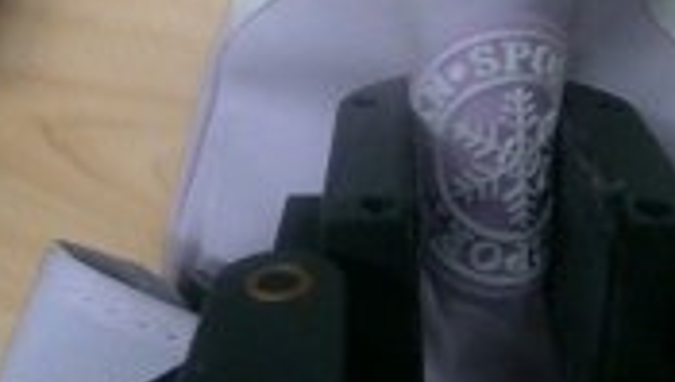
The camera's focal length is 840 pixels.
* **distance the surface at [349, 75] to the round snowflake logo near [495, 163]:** 2.6 cm
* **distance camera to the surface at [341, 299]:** 6.8 cm
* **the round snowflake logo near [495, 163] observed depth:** 8.9 cm
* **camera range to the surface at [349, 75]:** 10.7 cm
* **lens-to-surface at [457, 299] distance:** 9.4 cm
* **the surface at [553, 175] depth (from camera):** 9.2 cm
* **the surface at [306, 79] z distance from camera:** 11.1 cm
